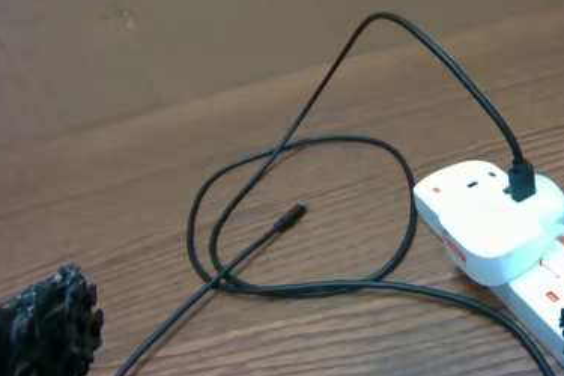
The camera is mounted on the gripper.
After the wrist spins the camera 180 degrees about its viewing axis, where does the connector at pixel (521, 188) appear, left or right?
left
If pixel rows were numbered from the bottom of the photo upward, which of the white adapter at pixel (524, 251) or the connector would sit on a lower-numbered row?
the white adapter
If the gripper and the white adapter were listed in the camera's left-to-right order, would the white adapter come last?
yes
Sorting the image centre and the connector by x ascending, which comes first, the object or the centre?
the centre
Stitching this image onto the right end of a panorama, would the white adapter sit nearer the stitch line than the far edge?
no
